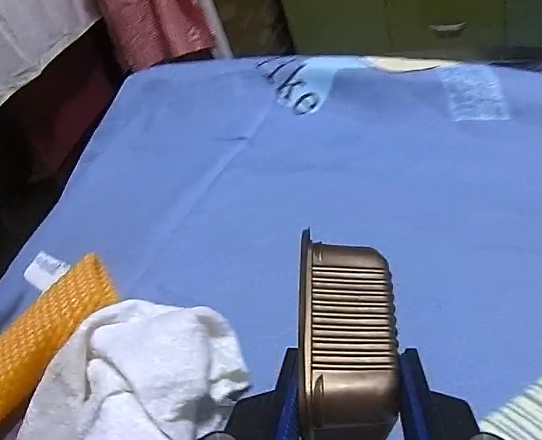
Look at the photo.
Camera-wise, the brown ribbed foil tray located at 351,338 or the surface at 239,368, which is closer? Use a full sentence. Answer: Out of the brown ribbed foil tray located at 351,338 and the surface at 239,368, closest to the camera is the brown ribbed foil tray located at 351,338.
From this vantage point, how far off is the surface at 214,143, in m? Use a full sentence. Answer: Along the camera's viewing axis, the surface at 214,143 is 0.348 metres out.
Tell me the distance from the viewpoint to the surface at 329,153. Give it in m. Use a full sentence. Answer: The surface at 329,153 is at a depth of 0.290 metres.
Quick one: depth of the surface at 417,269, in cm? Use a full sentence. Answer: The distance from the camera to the surface at 417,269 is 20.8 centimetres.
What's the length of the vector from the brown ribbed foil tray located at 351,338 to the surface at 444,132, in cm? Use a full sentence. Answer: The distance of the brown ribbed foil tray located at 351,338 from the surface at 444,132 is about 19.5 centimetres.
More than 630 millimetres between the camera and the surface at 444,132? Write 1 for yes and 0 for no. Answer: 0
